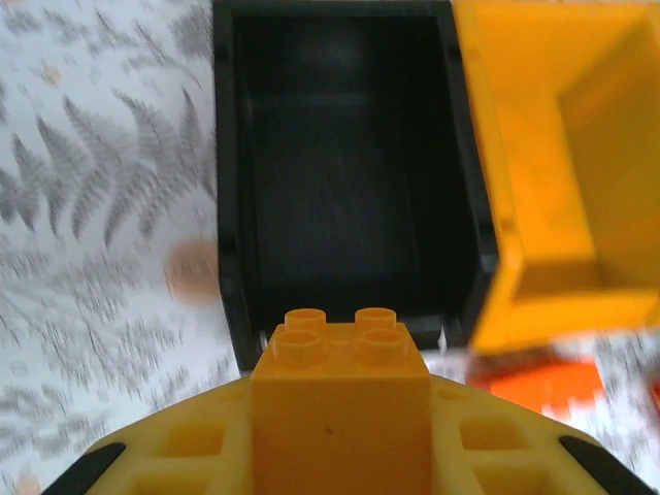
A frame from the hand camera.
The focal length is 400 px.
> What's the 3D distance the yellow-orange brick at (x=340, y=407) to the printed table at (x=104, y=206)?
Around 9.0 in, point to point.
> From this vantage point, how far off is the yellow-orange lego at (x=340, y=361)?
Approximately 2.8 in.
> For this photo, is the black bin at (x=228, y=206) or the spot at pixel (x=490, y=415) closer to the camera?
I'd say the spot at pixel (x=490, y=415).
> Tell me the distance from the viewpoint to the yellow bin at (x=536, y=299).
8.2 in, roughly.
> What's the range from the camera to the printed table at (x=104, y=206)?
9.4 in from the camera.
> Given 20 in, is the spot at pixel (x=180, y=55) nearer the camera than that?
Yep.
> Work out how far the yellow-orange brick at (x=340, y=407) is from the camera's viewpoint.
2.6 in or so.
